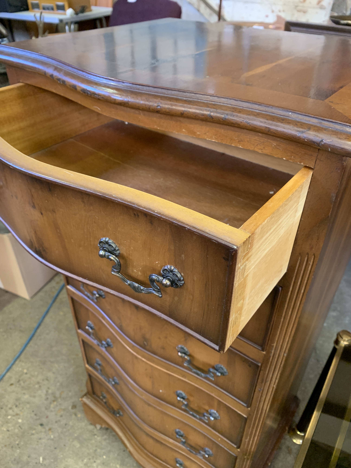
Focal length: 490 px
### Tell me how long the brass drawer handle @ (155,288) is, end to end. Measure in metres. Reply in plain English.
Based on the photo, the length of the brass drawer handle @ (155,288) is estimated at 0.100 m.

